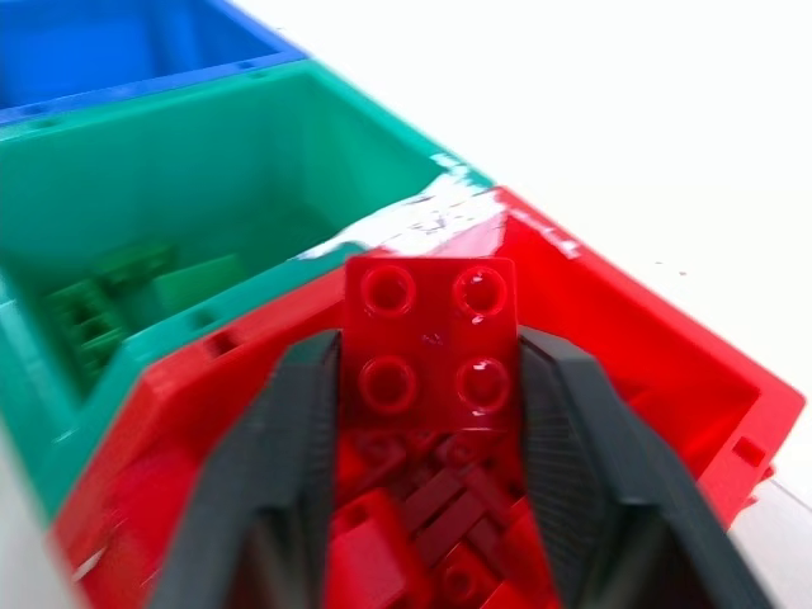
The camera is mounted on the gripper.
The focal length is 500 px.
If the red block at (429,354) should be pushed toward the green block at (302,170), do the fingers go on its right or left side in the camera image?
Right.

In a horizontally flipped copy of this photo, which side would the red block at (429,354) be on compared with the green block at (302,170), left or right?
Left.

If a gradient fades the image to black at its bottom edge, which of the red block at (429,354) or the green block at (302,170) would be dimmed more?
The red block.

